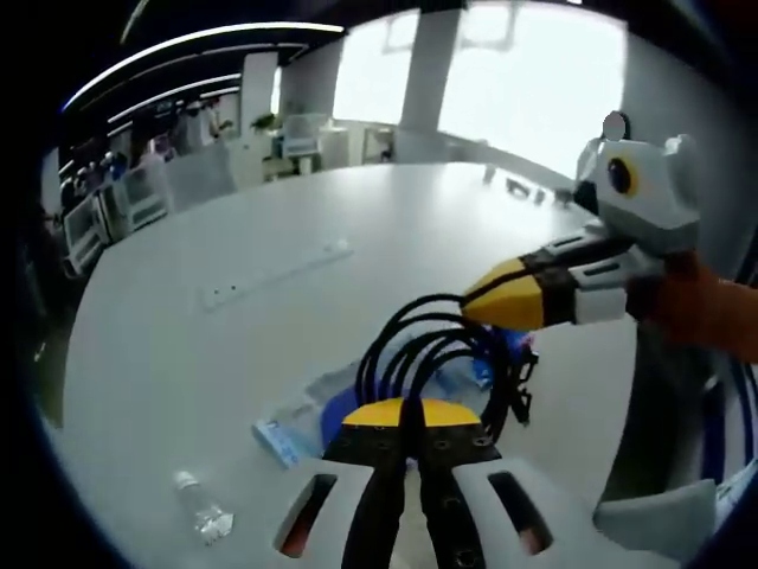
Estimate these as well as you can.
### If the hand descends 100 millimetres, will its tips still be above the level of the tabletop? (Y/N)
Y.

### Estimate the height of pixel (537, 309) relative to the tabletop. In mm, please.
185

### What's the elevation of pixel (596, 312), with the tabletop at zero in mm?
198

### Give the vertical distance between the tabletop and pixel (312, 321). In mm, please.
0

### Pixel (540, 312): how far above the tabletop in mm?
185

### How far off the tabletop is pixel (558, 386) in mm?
0

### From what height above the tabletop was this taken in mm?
262

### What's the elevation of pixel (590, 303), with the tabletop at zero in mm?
201

